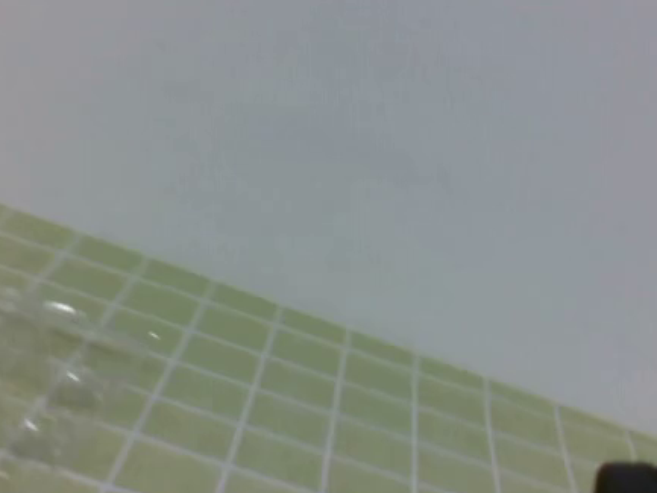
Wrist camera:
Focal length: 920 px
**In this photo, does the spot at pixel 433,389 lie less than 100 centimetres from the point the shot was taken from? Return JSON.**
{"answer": true}

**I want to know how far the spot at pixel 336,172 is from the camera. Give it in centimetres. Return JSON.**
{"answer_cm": 57.3}

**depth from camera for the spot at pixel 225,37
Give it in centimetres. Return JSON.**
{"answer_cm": 54.7}

